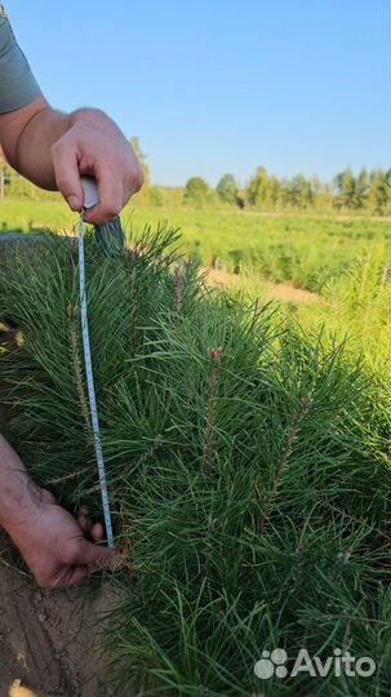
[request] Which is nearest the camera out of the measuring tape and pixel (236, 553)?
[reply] That would be pixel (236, 553).
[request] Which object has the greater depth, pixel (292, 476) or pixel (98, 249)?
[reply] Pixel (98, 249), it's more distant.
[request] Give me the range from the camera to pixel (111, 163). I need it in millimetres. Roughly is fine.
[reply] It's 989mm away.
